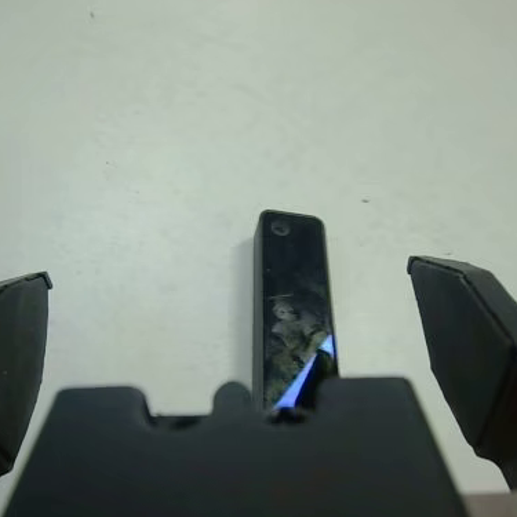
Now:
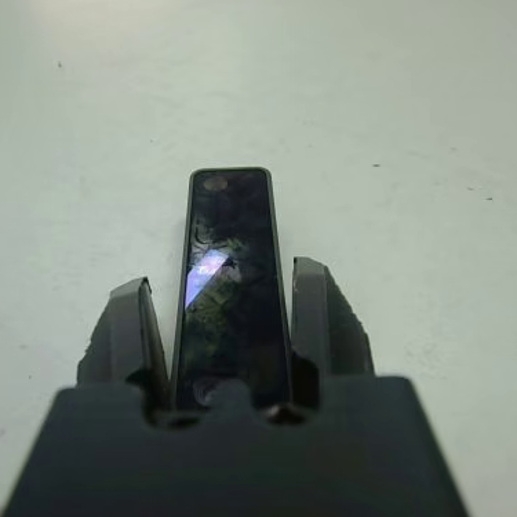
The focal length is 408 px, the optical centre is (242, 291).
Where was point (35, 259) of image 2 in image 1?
[62, 242]
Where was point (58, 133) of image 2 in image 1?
[87, 109]
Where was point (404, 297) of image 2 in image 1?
hidden
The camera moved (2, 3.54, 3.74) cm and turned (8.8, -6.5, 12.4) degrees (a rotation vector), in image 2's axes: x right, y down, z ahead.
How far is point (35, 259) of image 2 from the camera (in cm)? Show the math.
In image 1: (62, 242)
Lens distortion: small
Corrected for the turn = (62, 242) rotated by (-8.8, 6.5, -12.4) degrees = (115, 338)
Shift in x = 115 - 35 = 80 px
Pixels from centre = 115 - 242 = -127 px
Depth = (focal length * move right - pixels from centre * move ahead) / shift = (408 * 2 - (-127) * 3.74) / 80 = (816 - (-474.98)) / 80 = 1290.98 / 80 = 16.1 cm
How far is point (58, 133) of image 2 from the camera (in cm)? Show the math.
In image 1: (87, 109)
Lens distortion: small
Corrected for the turn = (87, 109) rotated by (-8.8, 6.5, -12.4) degrees = (118, 214)
Shift in y = 214 - 133 = 81 px
Pixels from centre = 214 - 291 = -77 px
Depth = (focal length * move down - pixels from centre * move ahead) / shift = (408 * 3.54 - (-77) * 3.74) / 81 = (1444.32 - (-287.98)) / 81 = 1732.3 / 81 = 21.4 cm
